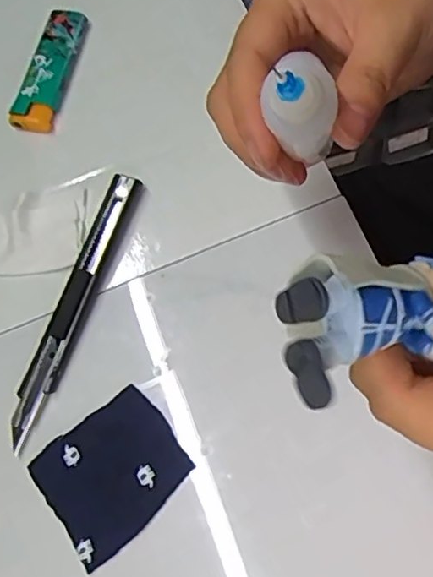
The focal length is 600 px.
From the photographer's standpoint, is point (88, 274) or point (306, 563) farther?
point (88, 274)

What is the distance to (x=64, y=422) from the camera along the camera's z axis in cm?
29.2

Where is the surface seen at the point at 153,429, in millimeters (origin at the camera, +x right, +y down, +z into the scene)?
(-29, 66, 286)

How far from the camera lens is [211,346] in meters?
0.295

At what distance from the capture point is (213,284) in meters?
0.306

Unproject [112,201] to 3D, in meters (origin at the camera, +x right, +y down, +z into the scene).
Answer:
(-0.054, -0.045, 0.322)

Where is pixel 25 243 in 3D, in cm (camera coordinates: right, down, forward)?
(-9.8, -2.3, 32.5)

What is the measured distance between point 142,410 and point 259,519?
0.241ft

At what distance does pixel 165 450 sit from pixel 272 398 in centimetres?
5.5

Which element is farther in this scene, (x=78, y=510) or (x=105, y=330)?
(x=105, y=330)

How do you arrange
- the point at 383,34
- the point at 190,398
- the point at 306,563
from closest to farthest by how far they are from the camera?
the point at 383,34
the point at 306,563
the point at 190,398

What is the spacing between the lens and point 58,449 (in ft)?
0.944

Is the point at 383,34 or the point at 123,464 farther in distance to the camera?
the point at 123,464

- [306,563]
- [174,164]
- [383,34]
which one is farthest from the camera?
[174,164]

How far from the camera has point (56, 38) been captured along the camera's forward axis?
0.362 metres

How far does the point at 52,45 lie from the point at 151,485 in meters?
0.254

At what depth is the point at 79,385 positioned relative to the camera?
298 millimetres

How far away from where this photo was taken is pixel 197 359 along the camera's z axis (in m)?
0.294

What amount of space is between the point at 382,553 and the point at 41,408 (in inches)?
6.63

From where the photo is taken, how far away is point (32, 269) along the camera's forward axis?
0.322m

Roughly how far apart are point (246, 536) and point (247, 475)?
25 millimetres

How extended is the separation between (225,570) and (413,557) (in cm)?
8.1

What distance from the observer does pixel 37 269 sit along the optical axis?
32.3cm
